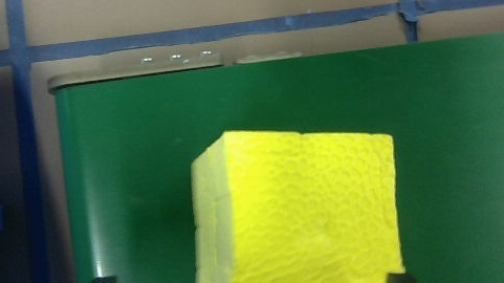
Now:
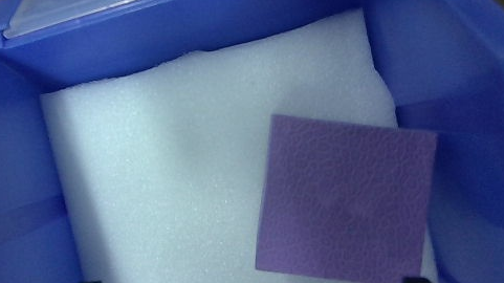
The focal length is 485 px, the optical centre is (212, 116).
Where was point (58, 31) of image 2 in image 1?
out of view
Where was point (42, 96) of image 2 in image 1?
out of view
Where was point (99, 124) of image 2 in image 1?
out of view
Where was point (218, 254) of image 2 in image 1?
out of view
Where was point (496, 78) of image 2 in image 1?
out of view
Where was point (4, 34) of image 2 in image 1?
out of view
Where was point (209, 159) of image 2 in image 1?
out of view
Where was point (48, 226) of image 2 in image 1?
out of view
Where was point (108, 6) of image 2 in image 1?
out of view
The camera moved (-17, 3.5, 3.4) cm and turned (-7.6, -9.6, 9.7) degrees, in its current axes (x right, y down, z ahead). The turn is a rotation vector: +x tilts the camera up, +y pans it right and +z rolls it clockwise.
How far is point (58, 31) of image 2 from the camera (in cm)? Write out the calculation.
Match in image 1: out of view, so can't triangulate
Depth by eye ≈ 22.0 cm
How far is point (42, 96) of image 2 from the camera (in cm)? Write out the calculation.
Match in image 1: out of view, so can't triangulate
Depth by eye ≈ 25.7 cm
